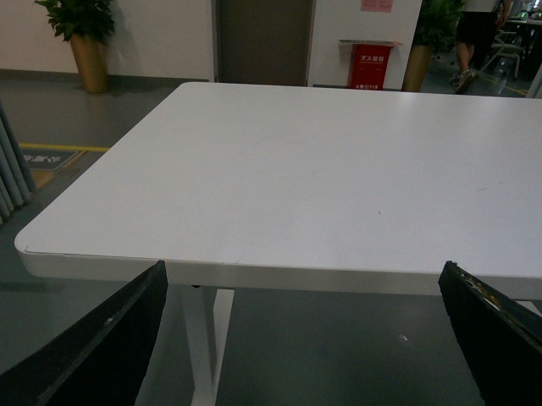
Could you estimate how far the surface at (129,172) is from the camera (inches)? I'd estimate 15.4 inches.
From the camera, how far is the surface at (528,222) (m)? 0.336 meters from the camera.
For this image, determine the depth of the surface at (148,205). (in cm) Depth: 33.3 centimeters.
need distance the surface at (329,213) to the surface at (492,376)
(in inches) roughly 10.1 inches
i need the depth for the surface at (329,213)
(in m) That's 0.334 meters.
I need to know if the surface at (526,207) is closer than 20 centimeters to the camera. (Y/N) N.
